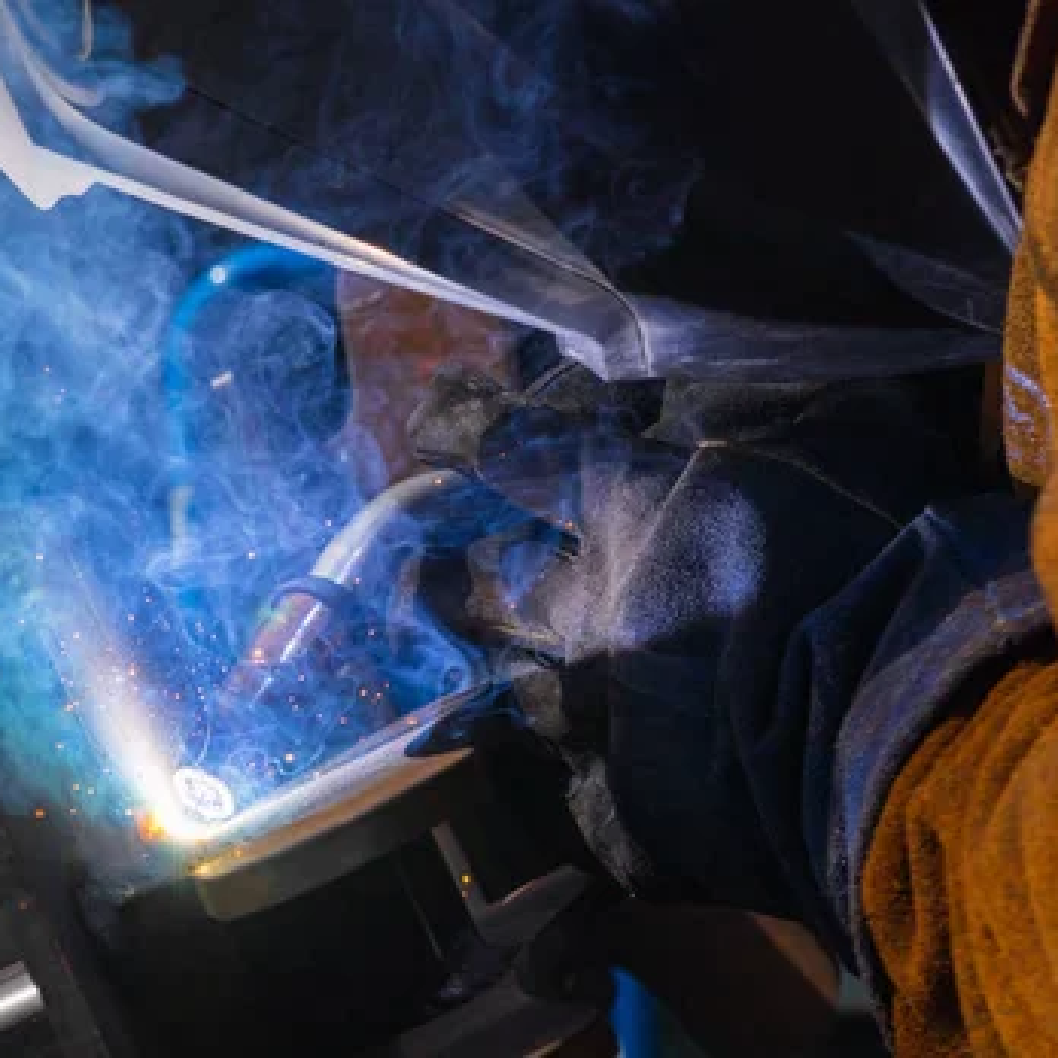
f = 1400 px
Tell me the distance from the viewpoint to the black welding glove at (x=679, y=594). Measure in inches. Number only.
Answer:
18.0
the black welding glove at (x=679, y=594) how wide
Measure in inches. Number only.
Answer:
6.4
